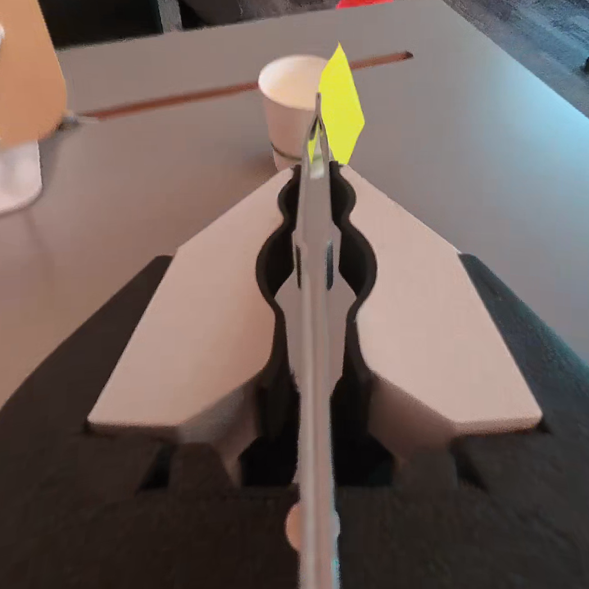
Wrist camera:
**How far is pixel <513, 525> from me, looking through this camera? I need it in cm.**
5.4

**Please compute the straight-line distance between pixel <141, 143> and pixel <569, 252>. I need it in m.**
0.491

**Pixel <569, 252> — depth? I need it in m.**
0.454

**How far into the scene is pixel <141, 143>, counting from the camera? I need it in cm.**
52.2

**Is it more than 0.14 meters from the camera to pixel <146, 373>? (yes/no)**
No

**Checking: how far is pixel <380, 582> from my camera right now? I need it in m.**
0.051

